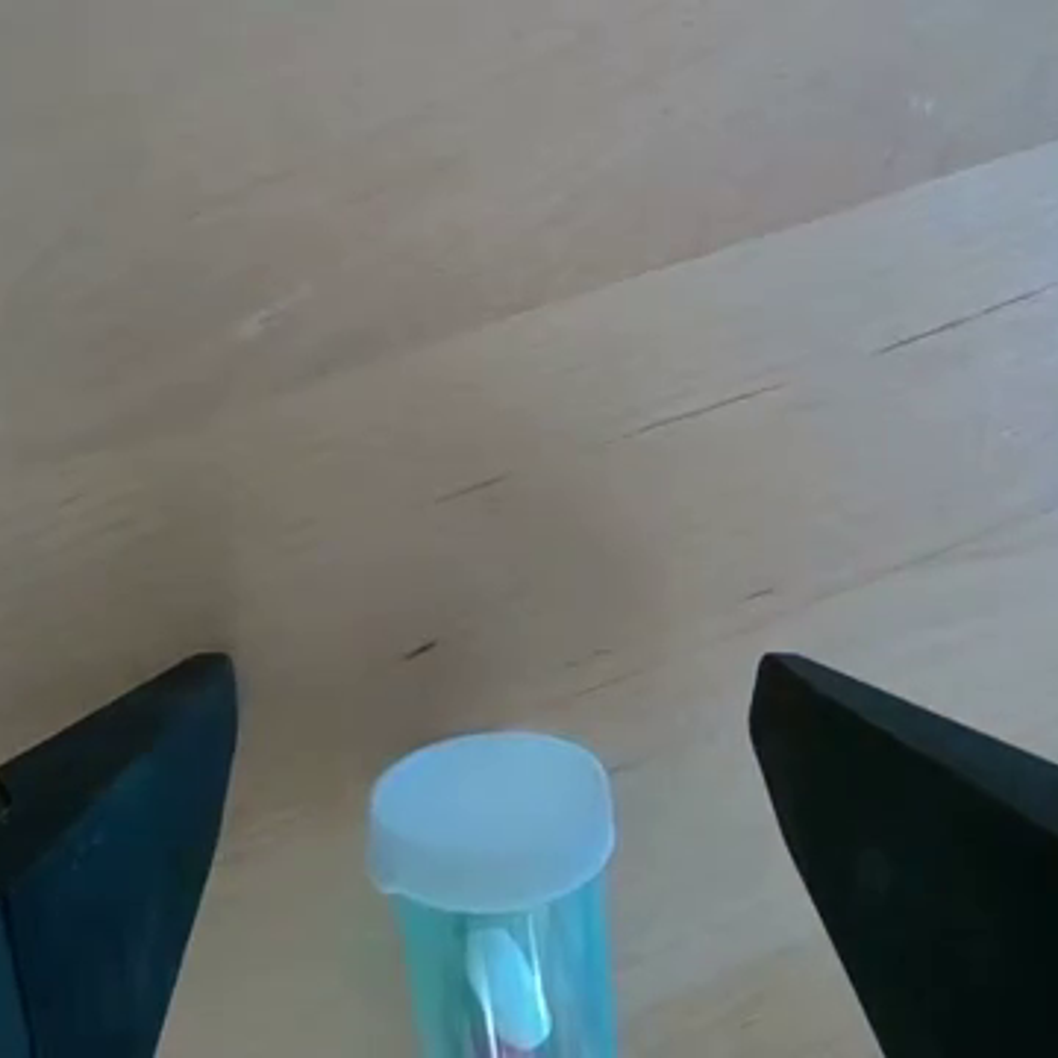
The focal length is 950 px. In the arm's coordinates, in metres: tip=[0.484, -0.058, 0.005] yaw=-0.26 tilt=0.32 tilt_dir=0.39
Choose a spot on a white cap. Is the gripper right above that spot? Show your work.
White cap: pixel (489, 806)
Going straight down, the gripper lands at: (473, 694)
Error right in the picture ≈ -0.001 m
Error up in the picture ≈ -0.011 m
Picture right, in the arm's axes = (cos(yaw), sin(yaw)) = (cos(-0.26), sin(-0.26)) = (0.966, -0.257)
Picture up, in the arm's axes = (-sin(yaw), cos(yaw)) = (0.257, 0.966)
Move = error right × picture right + error up × picture up = -0.001 × (0.966, -0.257) + (-0.011) × (0.257, 0.966) = (-0.004, -0.010) m
New position = tip + move = (0.484, -0.058) + (-0.004, -0.010) = (0.480, -0.068) m
Length of the move = √((-0.004)² + (-0.010)²) = 0.011 m
Lined up (within 0.02 m)? 0.011 < 0.02, so yes
